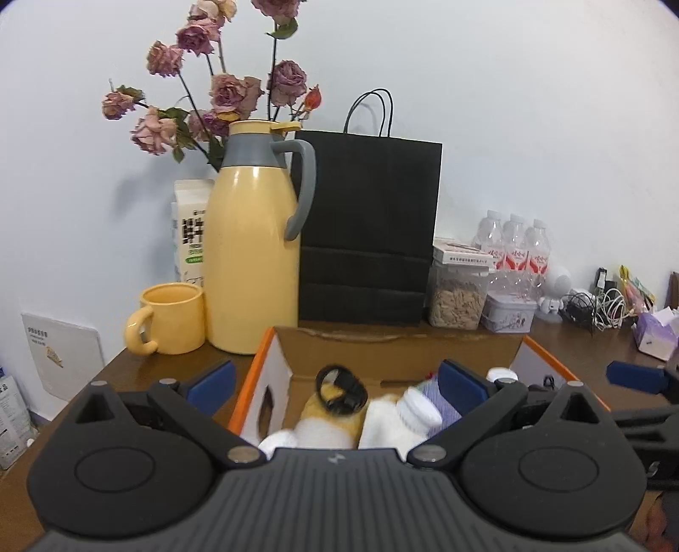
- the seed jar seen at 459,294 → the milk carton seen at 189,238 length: 46 cm.
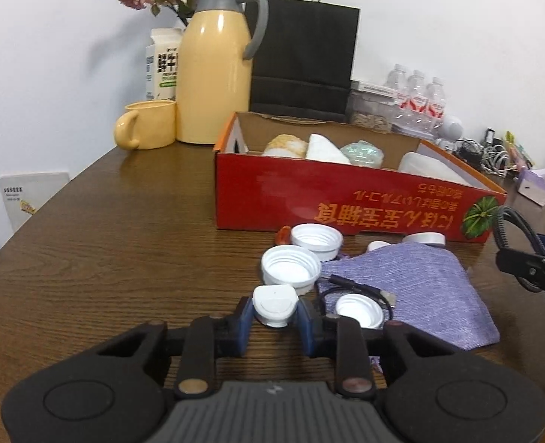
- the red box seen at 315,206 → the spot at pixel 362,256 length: 6 cm.
